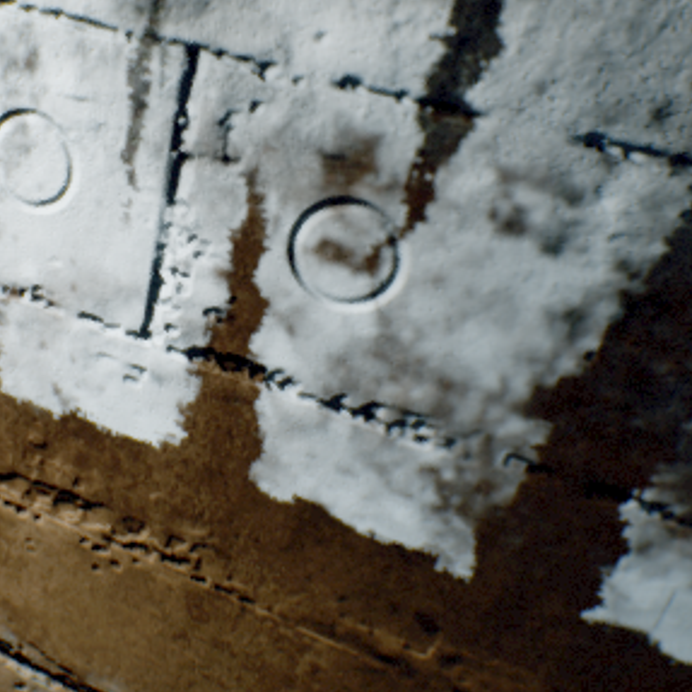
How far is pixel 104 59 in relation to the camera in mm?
743

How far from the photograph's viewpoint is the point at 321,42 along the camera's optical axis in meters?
0.70

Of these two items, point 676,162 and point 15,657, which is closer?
point 676,162

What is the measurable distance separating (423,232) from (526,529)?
1.13ft

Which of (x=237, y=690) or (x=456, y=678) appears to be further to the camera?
(x=237, y=690)

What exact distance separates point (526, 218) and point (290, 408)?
1.08 ft

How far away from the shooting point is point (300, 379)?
0.87 m

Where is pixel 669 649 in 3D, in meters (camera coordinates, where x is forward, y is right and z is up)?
(0.93, 0.32, -0.30)

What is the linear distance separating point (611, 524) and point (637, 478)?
61 mm

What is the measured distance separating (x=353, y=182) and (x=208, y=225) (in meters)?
0.16

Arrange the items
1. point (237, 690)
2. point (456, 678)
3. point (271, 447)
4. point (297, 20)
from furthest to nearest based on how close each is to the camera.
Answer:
point (237, 690), point (456, 678), point (271, 447), point (297, 20)

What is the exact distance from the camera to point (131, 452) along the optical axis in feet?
3.18

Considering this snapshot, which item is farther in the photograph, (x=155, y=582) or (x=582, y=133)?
(x=155, y=582)

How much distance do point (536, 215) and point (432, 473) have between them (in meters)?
0.31

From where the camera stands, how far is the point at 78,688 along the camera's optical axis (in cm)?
119

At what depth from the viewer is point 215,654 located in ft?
3.59

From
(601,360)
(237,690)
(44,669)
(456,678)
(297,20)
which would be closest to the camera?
(297,20)

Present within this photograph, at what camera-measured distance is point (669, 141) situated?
70 cm

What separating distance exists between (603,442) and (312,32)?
0.49 meters

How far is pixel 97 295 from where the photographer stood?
876 mm

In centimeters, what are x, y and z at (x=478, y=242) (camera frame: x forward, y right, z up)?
(77, 12, 10)

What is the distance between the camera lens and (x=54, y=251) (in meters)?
0.86

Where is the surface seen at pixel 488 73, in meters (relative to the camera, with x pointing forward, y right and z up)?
(0.69, 0.12, 0.24)
